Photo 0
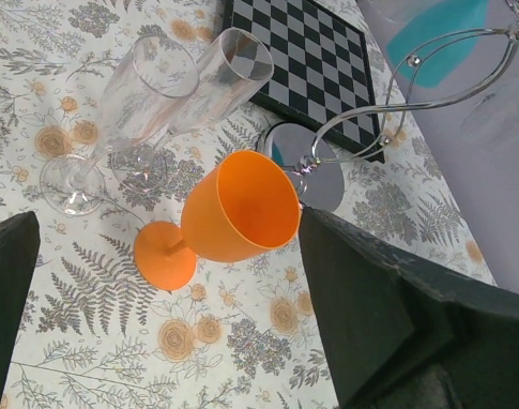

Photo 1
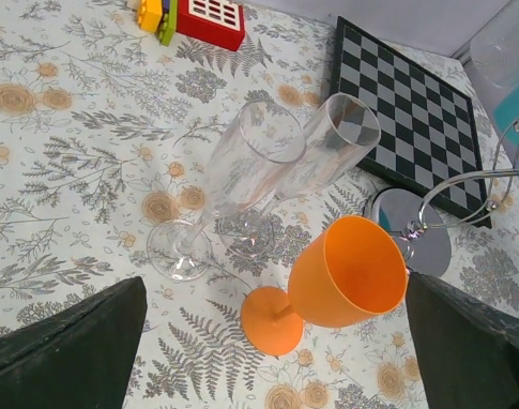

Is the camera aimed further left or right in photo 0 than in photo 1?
right

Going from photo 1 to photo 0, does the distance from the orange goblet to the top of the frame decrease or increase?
decrease

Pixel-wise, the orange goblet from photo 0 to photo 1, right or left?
right

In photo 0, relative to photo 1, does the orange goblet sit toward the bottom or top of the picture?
top

